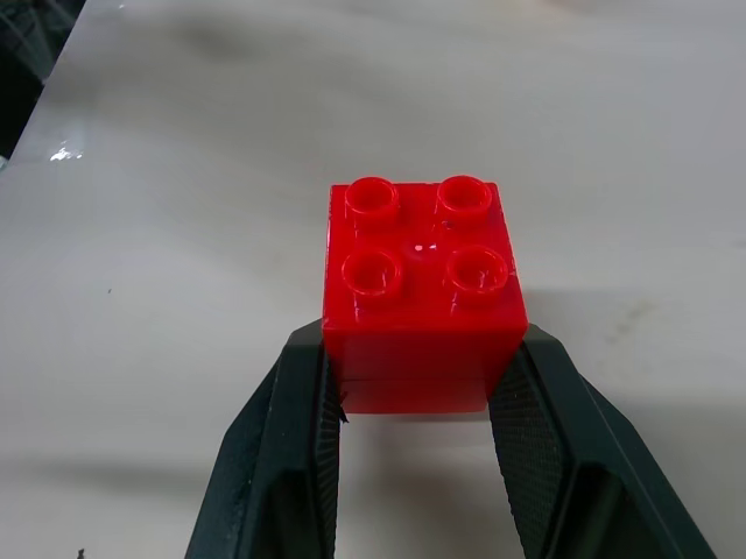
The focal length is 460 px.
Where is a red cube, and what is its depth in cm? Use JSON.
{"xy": [426, 323], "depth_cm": 7.1}
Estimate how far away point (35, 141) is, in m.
0.177
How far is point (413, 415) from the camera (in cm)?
9.1
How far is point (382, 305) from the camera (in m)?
0.072
